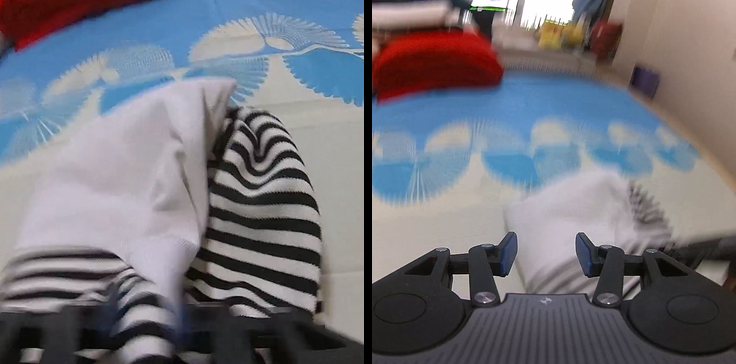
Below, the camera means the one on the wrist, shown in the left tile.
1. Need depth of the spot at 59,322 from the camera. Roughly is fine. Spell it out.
Eight centimetres
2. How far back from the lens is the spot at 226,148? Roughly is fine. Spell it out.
Twenty centimetres
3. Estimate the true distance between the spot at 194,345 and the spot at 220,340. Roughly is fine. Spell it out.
One centimetre
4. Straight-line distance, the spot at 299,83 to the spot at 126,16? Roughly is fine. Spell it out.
Fifty-seven centimetres
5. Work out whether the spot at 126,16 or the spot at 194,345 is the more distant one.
The spot at 126,16
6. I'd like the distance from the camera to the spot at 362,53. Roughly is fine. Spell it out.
Forty-one centimetres
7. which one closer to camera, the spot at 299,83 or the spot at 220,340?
The spot at 220,340
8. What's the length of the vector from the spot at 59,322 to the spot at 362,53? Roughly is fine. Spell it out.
Fifty-three centimetres
